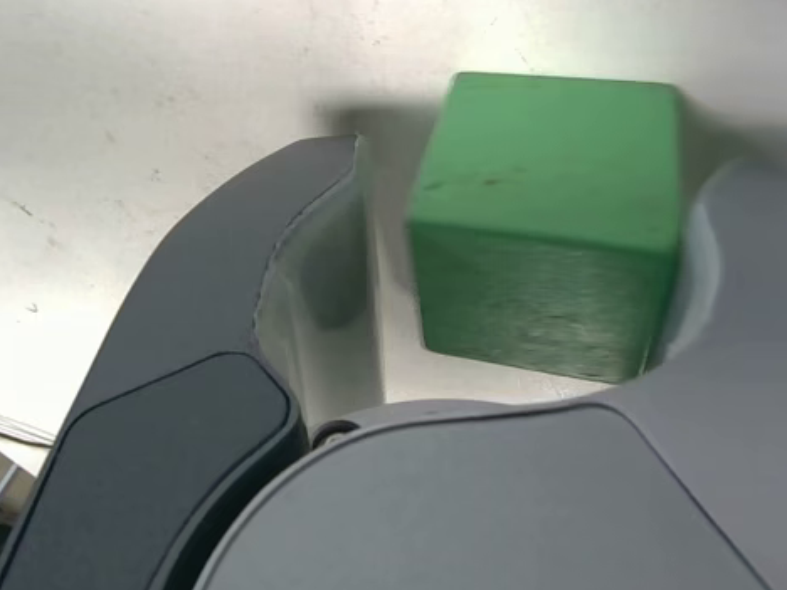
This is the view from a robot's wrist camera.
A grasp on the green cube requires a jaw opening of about 3.8 centimetres.
